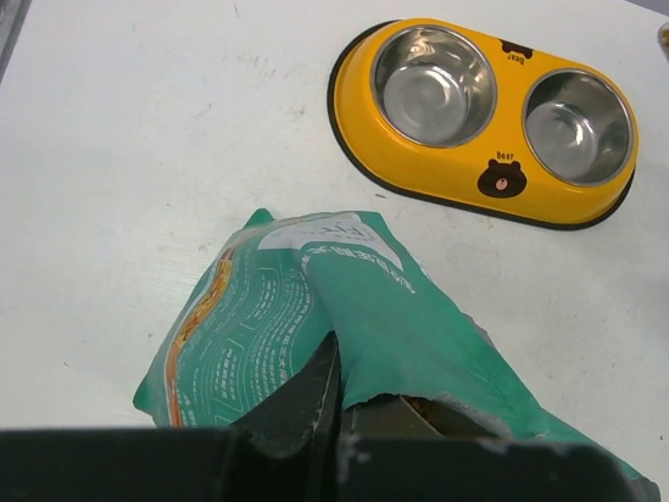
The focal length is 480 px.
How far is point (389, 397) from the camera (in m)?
0.094
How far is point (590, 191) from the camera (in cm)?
52.3
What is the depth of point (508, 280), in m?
0.537
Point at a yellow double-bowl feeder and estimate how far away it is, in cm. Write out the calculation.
Position in the image: (453, 115)
Edges: (329, 84), (635, 161)
Apparent size = √((635 - 329)² + (161 - 84)²) = 316 px
True size ≈ 35.4 cm
Distance from the camera = focal length · true size / apparent size = 480 · 35.4 / 316 = 53.8 cm
